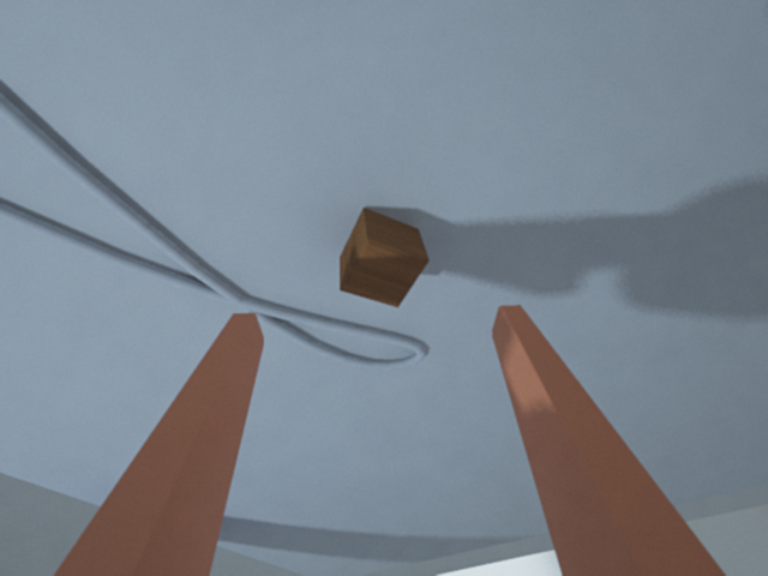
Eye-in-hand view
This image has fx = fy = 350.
### Distance of the cube at (382, 258) from the lens, in centimetres? Return JSON.
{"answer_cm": 15.5}

### Is the TCP nearer the surface at (321, 195) or the surface at (755, 167)? Return JSON.
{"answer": "surface at (321, 195)"}

### Is the surface at (640, 431) further left than the gripper is? Return JSON.
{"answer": false}

